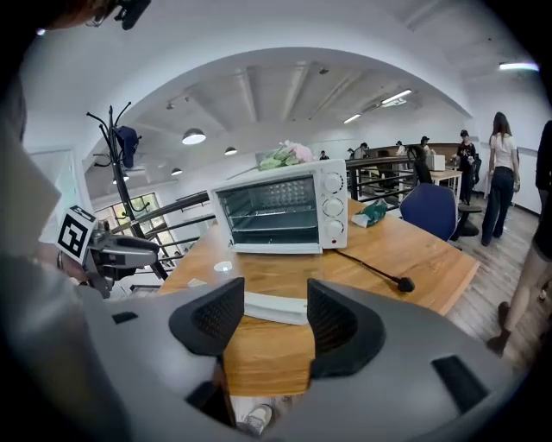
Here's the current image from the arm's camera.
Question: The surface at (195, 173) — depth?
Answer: Looks like 5.63 m.

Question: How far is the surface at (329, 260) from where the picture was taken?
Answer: About 0.36 m from the camera.

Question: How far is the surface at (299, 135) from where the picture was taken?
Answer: Its depth is about 5.36 m.

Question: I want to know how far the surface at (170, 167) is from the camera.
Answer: Depth: 4.79 m.

